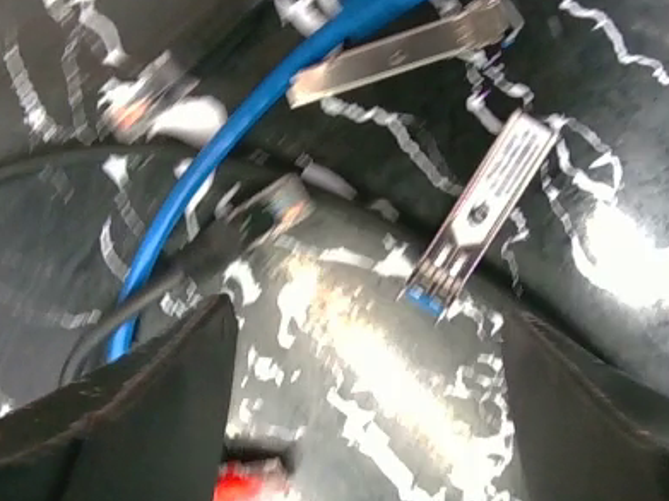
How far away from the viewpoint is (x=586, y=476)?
0.270 feet

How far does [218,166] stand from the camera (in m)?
0.19

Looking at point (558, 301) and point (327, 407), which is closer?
point (558, 301)

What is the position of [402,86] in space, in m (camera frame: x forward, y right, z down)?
(0.179, 0.018, -0.044)

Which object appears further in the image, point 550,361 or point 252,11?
point 252,11

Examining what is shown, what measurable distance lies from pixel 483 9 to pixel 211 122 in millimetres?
82

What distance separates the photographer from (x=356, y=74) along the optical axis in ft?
0.55

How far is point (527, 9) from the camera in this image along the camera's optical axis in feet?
0.54

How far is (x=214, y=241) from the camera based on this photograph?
18.9 cm

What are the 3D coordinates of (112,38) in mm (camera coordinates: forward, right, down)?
(193, -63, -61)

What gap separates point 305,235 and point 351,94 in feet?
0.14

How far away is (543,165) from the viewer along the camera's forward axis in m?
0.18

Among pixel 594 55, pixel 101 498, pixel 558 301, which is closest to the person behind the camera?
pixel 101 498

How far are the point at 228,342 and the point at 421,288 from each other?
60mm

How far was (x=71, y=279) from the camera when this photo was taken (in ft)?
0.73

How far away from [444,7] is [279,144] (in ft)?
0.19

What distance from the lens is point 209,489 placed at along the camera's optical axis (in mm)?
124

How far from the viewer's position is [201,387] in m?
0.12

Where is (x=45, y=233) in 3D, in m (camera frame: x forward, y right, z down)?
(0.219, -0.093, -0.006)

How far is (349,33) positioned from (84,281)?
11.9cm

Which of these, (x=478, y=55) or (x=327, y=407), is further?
(x=327, y=407)

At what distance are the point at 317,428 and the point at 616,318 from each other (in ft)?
0.33

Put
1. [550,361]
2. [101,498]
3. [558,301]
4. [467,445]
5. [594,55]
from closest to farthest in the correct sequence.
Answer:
[101,498] < [550,361] < [594,55] < [558,301] < [467,445]
